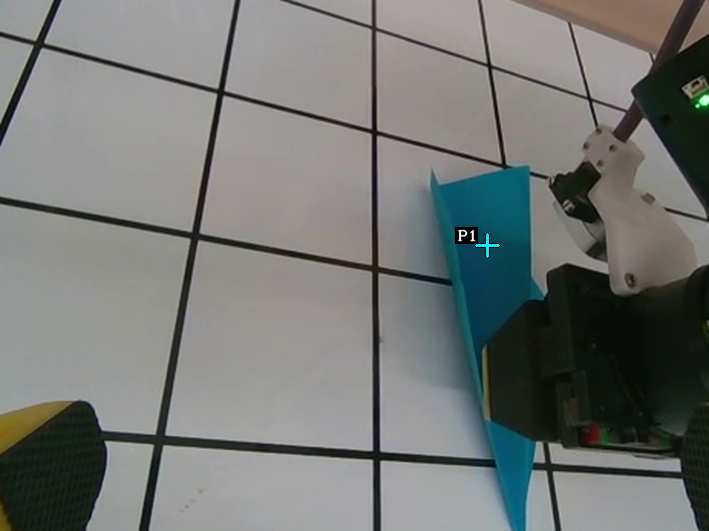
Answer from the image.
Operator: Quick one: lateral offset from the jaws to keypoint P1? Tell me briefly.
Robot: From here, 5.9 cm to the right.
